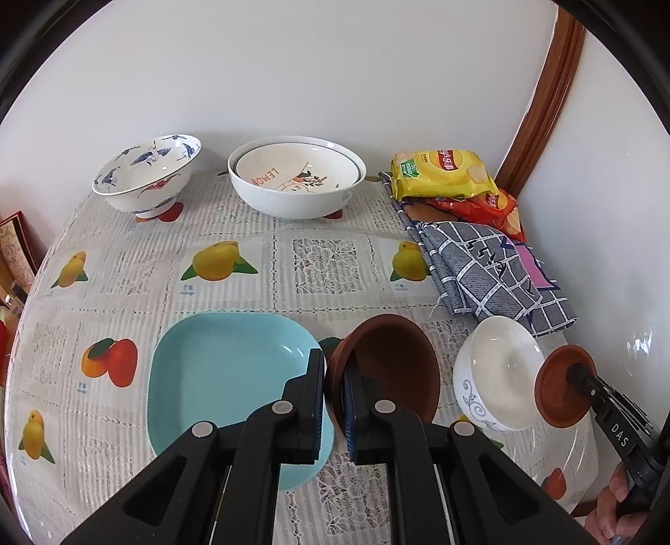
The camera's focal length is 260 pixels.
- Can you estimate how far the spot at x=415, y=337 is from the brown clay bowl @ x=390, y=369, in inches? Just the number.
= 1
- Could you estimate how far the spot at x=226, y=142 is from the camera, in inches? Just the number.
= 15
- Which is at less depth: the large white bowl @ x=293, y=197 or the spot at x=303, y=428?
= spot at x=303, y=428
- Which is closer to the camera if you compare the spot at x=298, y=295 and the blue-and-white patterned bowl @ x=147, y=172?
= spot at x=298, y=295
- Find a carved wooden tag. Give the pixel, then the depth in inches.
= Not found
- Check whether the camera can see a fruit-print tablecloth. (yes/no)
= Yes
